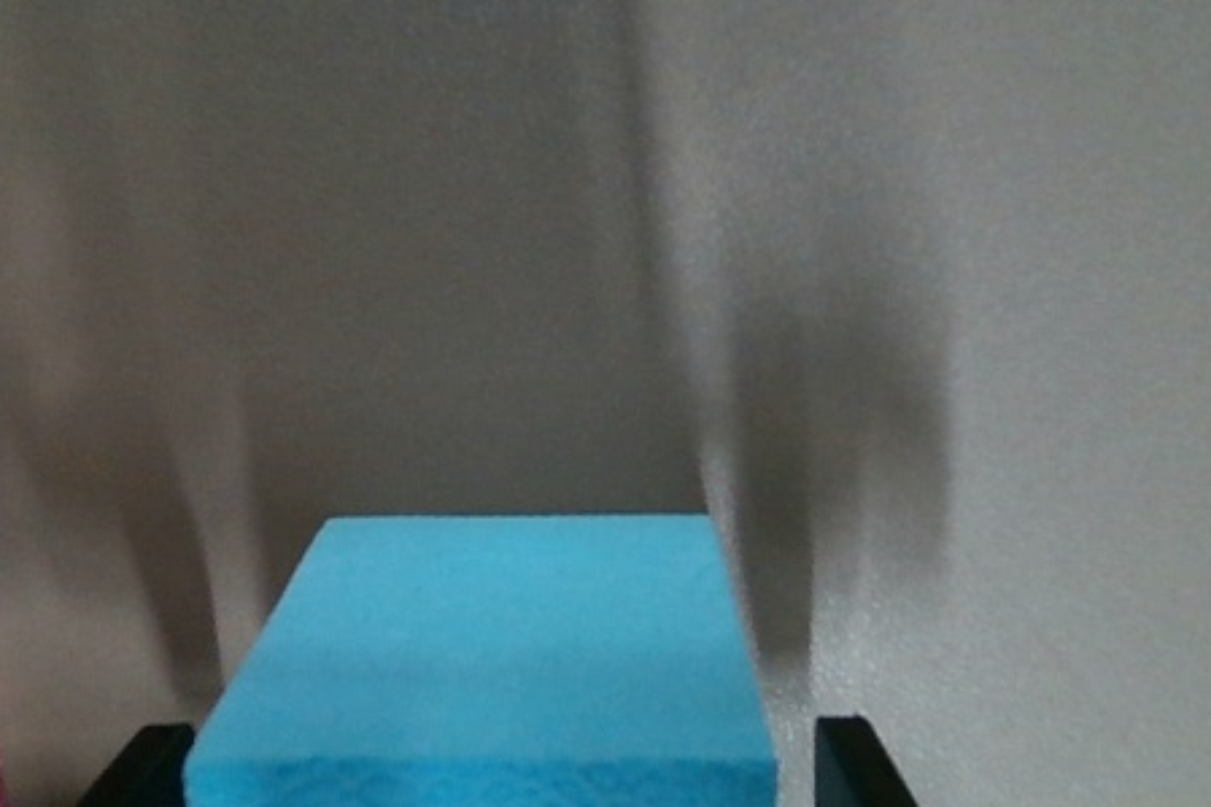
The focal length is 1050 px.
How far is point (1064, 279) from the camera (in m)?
0.15
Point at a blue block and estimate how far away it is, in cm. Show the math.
Pixel: (484, 767)
Edges: (192, 755), (770, 755)
Span in pixels = 770 - 192 = 578 px
True span ~ 5.8 cm
Depth = focal length * true span / span in pixels = 1050 * 5.8 / 578 = 10.5 cm
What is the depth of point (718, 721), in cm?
10.9
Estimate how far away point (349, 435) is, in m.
0.16
